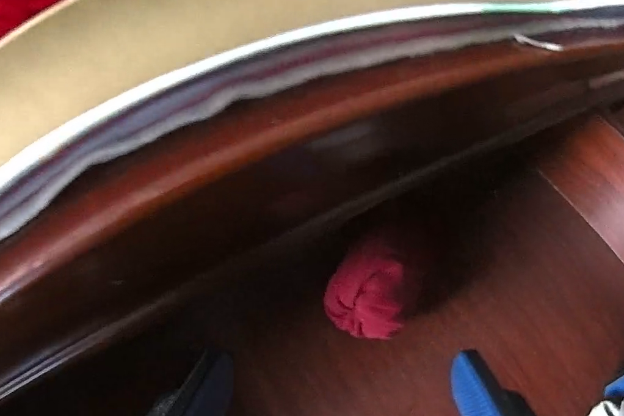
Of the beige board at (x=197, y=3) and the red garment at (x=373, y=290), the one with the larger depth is the red garment.
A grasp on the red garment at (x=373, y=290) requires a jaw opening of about 40 mm.
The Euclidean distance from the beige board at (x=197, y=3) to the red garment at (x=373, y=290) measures 129 mm.
